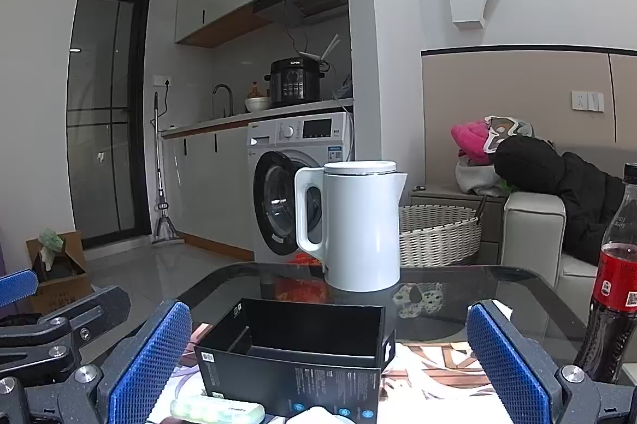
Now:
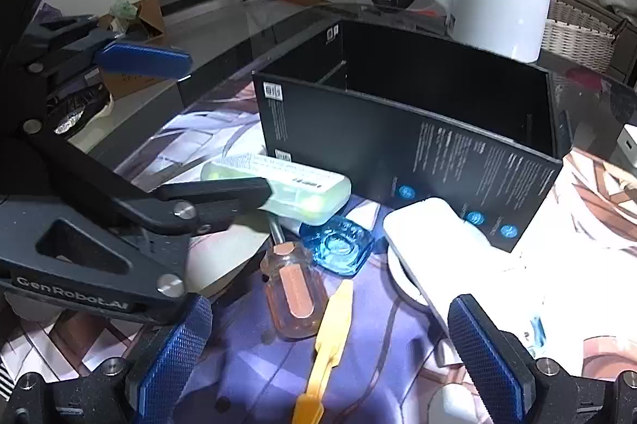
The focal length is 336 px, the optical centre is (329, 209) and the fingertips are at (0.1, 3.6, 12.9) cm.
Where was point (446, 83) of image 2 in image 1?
[315, 331]
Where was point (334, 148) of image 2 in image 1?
[250, 388]
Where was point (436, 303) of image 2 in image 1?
out of view
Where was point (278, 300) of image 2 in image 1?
out of view
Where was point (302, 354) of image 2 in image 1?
out of view
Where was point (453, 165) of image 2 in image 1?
[319, 386]
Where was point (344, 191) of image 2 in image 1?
[261, 412]
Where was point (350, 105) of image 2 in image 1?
[255, 363]
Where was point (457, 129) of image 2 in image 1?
[315, 367]
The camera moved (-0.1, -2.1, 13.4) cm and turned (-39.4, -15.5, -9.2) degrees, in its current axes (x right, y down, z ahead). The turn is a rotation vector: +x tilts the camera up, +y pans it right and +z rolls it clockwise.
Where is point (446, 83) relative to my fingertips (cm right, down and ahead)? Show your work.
Match in image 1: (315, 331)
Lens distortion: too large to triangulate
Depth by eye ≈ 24.0 cm
Right of the camera ≈ 9.3 cm
Down from the camera ≈ -10.0 cm
From the fingertips = (right, down, depth) - fingertips = (9.3, -10.0, 24.0) - (0.1, 3.6, 12.9) = (9.2, -13.6, 11.1) cm
Between the fingers? no
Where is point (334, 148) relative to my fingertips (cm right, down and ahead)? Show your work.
Match in image 1: (250, 388)
Lens distortion: too large to triangulate
Depth by eye ≈ 19.4 cm
Right of the camera = (x - centre x) · depth / focal length = (334 - 329) · 19.4 / 336 = 0.3 cm
Down from the camera = (y - centre y) · depth / focal length = (148 - 209) · 19.4 / 336 = -3.5 cm
From the fingertips = (right, down, depth) - fingertips = (0.3, -3.5, 19.4) - (0.1, 3.6, 12.9) = (0.2, -7.1, 6.5) cm
Between the fingers? no
